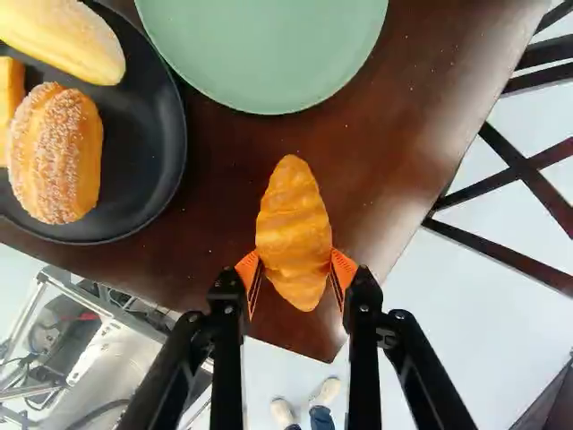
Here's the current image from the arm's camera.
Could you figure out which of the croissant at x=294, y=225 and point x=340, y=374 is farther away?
Point x=340, y=374.
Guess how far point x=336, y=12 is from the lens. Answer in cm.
Roughly 21.0 centimetres.
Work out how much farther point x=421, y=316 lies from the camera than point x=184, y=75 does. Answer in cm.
Roughly 99.2 centimetres.
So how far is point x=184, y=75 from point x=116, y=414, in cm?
Roughly 65.0 centimetres.
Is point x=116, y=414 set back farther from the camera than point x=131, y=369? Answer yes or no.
No.
